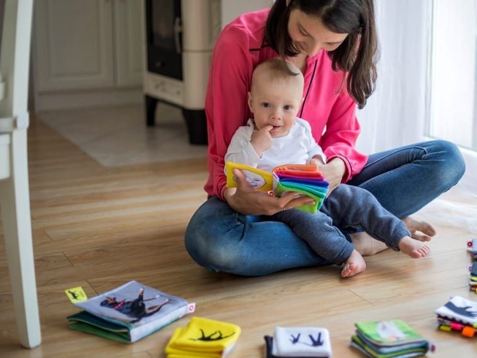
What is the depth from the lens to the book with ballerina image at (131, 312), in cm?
160.6
